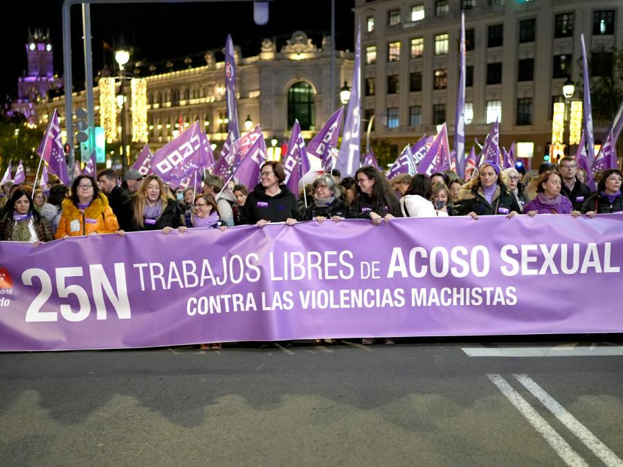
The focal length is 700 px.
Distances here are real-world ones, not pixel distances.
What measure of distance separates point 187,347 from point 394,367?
6.97 feet

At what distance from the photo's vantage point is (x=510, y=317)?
690 centimetres

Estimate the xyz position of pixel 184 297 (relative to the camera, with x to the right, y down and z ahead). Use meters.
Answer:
(-1.23, 0.62, 6.79)

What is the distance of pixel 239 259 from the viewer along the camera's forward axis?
681 centimetres

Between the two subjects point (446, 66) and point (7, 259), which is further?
point (446, 66)

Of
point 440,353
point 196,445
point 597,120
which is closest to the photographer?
point 196,445

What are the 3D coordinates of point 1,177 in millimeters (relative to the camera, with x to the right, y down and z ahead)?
(-21749, -3937, 48985)

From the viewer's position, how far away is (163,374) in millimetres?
6037

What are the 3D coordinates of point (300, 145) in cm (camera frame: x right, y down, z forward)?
(-17, -131, 1041)

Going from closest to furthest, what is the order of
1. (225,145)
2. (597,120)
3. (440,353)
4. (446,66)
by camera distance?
1. (440,353)
2. (225,145)
3. (597,120)
4. (446,66)

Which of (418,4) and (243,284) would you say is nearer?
(243,284)

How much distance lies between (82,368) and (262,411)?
6.71 feet

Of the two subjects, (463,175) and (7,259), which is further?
(463,175)

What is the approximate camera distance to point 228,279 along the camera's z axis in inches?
268

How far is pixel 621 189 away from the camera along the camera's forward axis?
10944 millimetres

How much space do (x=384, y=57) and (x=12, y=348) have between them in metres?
61.4

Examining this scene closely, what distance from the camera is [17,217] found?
7.95 meters

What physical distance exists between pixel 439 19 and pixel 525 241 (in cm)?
5622

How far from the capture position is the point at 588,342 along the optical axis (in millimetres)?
7038

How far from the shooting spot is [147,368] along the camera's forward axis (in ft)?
20.4

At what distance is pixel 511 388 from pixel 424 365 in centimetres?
88

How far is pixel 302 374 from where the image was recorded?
19.6 ft

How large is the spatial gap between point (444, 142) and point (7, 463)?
474 inches
